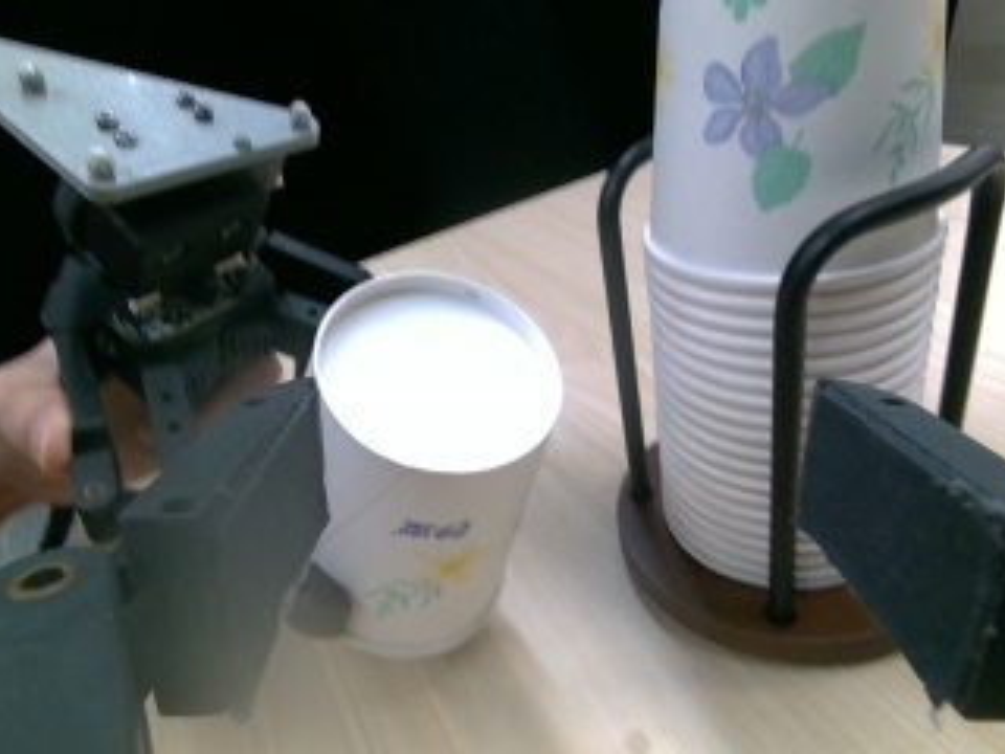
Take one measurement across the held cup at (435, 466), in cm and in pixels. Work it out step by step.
Real size ≈ 9.7 cm
Edge pixels: (433, 652), (439, 275)
Size in the image = √((439 − 433)² + (652 − 275)²) = 377 px
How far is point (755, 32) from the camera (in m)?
0.136
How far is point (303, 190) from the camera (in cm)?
103.5
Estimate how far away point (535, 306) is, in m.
0.405
